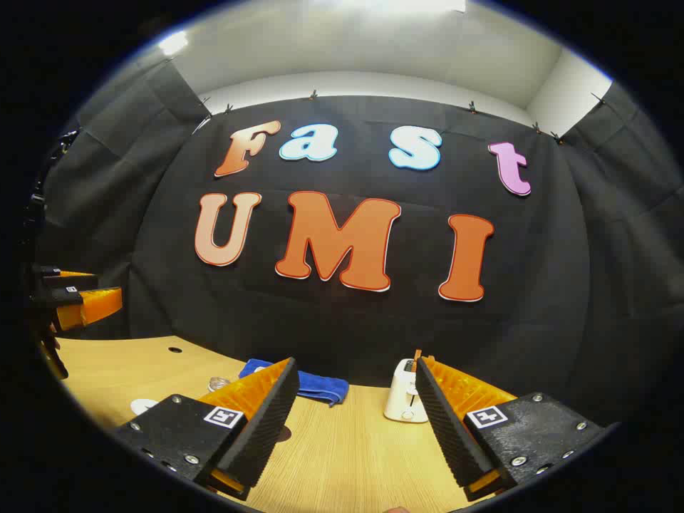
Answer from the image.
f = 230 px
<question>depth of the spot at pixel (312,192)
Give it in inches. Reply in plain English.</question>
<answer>The camera is 27.3 inches from the spot at pixel (312,192).</answer>
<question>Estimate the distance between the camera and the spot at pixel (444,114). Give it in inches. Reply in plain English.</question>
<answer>I'd estimate 26.9 inches.</answer>
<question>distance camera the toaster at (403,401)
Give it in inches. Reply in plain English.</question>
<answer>The depth is 15.1 inches.</answer>
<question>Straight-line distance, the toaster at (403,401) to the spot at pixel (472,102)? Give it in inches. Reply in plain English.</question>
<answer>About 50.1 inches, straight-line.</answer>
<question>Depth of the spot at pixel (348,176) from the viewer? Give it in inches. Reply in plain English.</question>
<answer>Roughly 27.2 inches.</answer>
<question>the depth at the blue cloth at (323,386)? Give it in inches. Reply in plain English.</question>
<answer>Roughly 20.8 inches.</answer>
